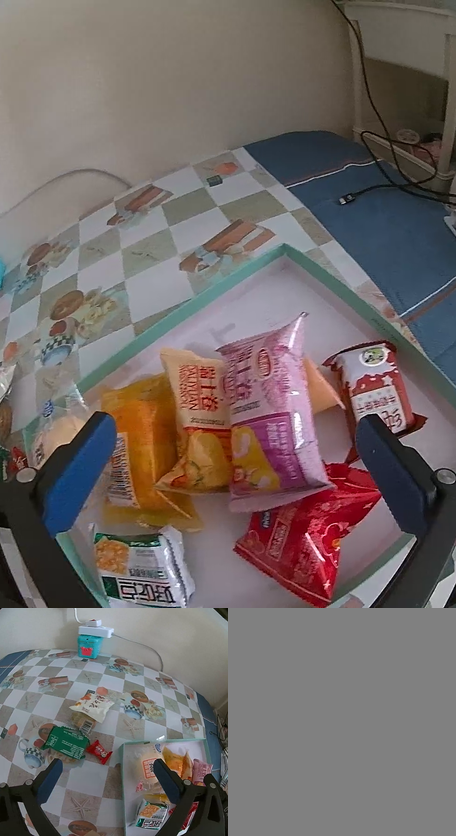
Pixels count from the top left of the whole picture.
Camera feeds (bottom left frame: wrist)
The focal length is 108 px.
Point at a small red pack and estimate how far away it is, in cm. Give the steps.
Pixel: (100, 752)
Edge pixels: (90, 744), (108, 759)
Span in the image = √((108 - 90)² + (759 - 744)²) = 23 px
Real span ≈ 4.1 cm
Distance from the camera = focal length × real span / span in the image = 108 × 4.1 / 23 = 19.3 cm
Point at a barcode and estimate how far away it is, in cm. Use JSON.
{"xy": [86, 727], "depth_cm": 19.6}
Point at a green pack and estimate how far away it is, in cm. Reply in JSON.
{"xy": [65, 742], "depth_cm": 17.1}
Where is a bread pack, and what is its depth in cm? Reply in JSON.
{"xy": [148, 766], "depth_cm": 14.8}
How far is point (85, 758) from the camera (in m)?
0.19
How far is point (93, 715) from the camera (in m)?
0.18
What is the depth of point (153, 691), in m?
0.30
